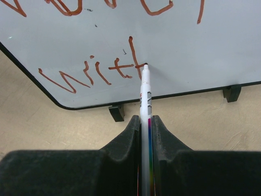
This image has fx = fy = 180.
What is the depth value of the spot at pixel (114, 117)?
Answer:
24.7 centimeters
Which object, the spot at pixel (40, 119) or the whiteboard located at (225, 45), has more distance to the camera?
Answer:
The spot at pixel (40, 119)
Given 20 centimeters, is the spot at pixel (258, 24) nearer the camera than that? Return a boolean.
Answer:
True
